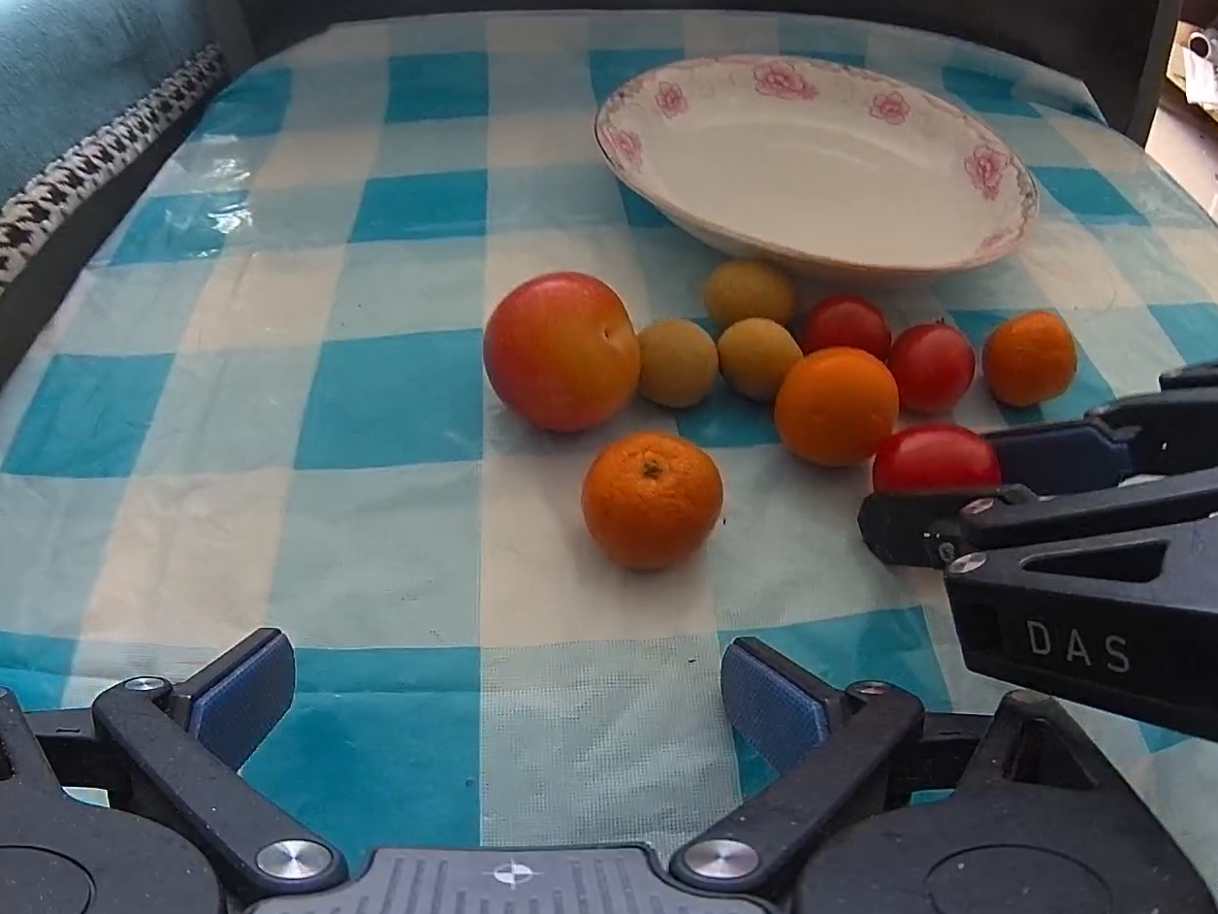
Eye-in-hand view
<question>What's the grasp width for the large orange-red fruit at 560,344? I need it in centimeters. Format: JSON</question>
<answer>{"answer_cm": 4.1}</answer>
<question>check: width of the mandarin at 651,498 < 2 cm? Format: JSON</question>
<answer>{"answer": false}</answer>
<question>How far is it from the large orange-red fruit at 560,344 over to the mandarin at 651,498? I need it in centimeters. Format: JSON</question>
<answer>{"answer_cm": 4.8}</answer>
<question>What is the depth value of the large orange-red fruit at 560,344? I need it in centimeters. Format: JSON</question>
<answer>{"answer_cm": 18.4}</answer>
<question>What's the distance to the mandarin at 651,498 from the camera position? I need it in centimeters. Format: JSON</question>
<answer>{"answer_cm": 16.4}</answer>
